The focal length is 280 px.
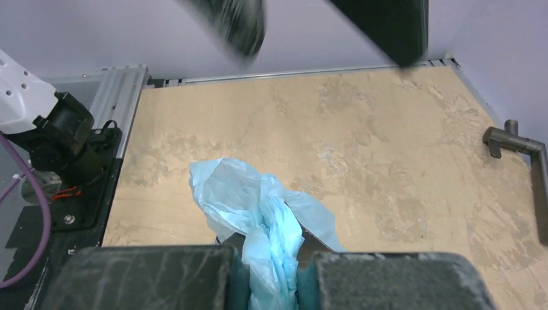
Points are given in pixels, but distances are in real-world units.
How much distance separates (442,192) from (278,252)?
1.493ft

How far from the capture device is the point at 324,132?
1.737 feet

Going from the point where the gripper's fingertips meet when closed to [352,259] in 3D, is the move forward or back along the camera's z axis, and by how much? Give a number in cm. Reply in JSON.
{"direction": "back", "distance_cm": 11.5}

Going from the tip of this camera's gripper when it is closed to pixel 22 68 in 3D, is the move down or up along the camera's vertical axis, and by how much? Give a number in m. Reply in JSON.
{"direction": "up", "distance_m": 0.132}

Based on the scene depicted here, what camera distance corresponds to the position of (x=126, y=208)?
17.26 inches

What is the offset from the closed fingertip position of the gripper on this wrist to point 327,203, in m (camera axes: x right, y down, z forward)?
(0.078, 0.044, 0.292)

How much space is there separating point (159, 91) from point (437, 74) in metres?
0.62

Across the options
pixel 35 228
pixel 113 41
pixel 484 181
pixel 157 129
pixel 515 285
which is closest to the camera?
pixel 515 285

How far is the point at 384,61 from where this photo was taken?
0.70 metres

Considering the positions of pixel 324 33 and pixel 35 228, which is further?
pixel 324 33

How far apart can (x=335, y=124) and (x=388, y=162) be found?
12.1 cm

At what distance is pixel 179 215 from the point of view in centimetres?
43.1

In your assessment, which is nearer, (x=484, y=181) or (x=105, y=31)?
(x=484, y=181)

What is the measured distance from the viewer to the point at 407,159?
49.1 cm

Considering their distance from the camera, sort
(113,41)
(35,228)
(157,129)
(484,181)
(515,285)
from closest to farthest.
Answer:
(515,285) → (35,228) → (484,181) → (157,129) → (113,41)

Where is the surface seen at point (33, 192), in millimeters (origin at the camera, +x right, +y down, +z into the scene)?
(-389, 53, 439)

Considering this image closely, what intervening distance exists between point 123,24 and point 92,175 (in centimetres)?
32.2

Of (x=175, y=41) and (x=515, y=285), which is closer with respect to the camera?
(x=515, y=285)

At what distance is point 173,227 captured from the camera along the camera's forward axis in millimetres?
420

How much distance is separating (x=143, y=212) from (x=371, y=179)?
1.215 ft

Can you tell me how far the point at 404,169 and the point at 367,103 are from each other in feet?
0.55

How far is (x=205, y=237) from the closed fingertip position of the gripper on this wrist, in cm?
29.6

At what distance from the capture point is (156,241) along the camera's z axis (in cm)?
40.8

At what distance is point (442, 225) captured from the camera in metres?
0.42

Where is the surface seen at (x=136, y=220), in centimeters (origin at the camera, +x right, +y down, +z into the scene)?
(-21.8, 9.4, 42.6)

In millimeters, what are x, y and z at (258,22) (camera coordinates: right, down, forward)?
(-5, -35, 73)

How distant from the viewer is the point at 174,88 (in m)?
0.61
